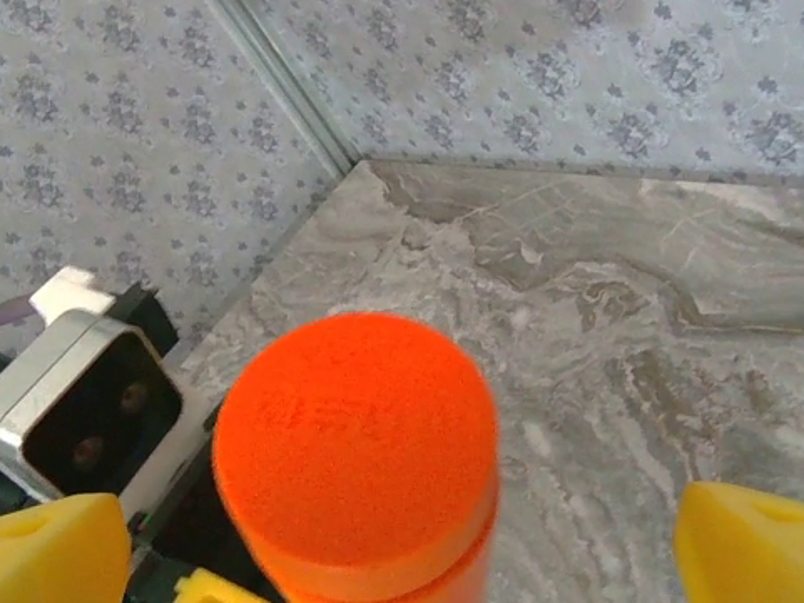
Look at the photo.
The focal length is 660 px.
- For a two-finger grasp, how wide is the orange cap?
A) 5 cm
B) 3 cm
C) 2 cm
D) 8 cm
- A
